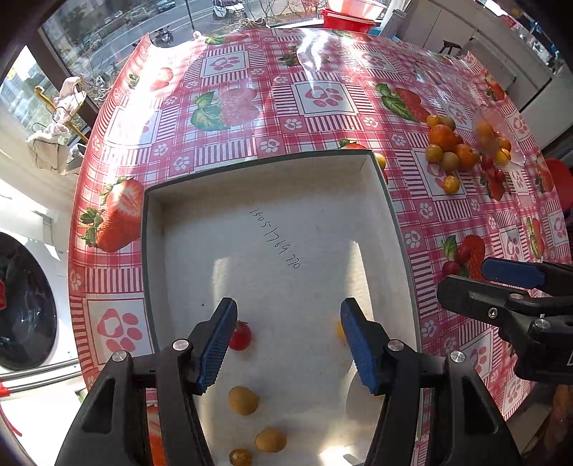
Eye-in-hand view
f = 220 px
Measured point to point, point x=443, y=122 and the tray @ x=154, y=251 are 39.4 centimetres apart.
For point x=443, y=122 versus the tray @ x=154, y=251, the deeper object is point x=443, y=122.
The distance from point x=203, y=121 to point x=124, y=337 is 25.5 centimetres.
